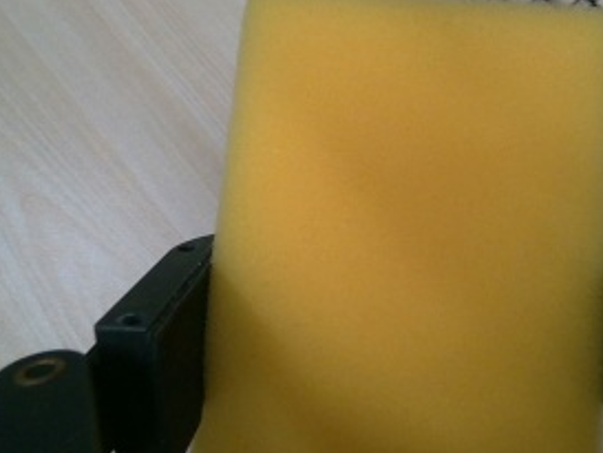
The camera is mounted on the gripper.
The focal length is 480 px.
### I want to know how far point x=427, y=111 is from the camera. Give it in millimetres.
approximately 80 millimetres

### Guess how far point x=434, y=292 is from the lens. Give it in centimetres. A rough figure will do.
approximately 8 centimetres

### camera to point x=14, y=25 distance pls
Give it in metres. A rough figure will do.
approximately 0.21 metres

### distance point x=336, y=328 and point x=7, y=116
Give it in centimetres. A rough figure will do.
approximately 19 centimetres

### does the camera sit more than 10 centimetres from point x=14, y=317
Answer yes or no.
yes

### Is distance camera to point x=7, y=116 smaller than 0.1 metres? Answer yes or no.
no

